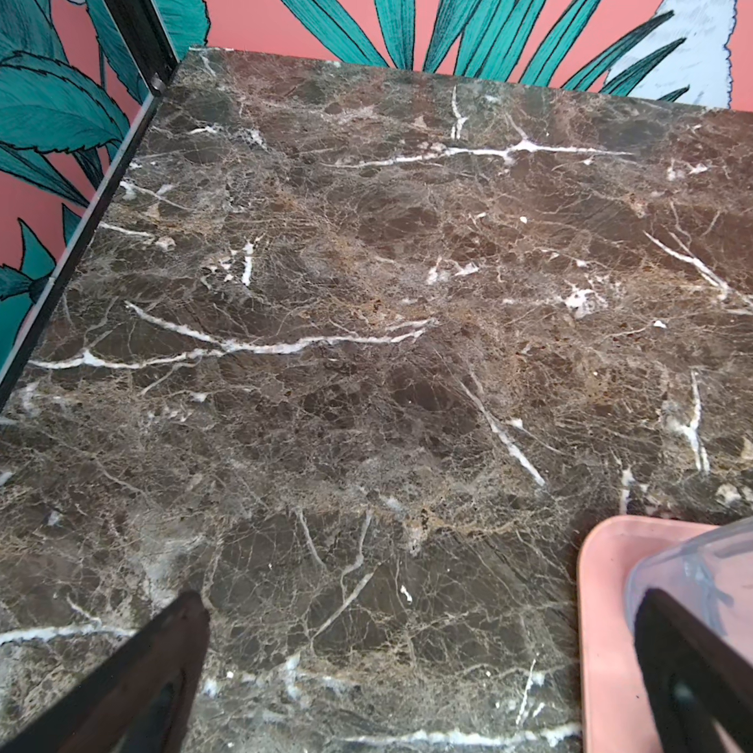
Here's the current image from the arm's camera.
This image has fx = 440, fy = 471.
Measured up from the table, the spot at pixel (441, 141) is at 0 millimeters.
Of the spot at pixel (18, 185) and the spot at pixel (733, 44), the spot at pixel (733, 44) is higher.
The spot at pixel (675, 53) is 33 millimeters above the table.
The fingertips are 184 millimeters off the table.
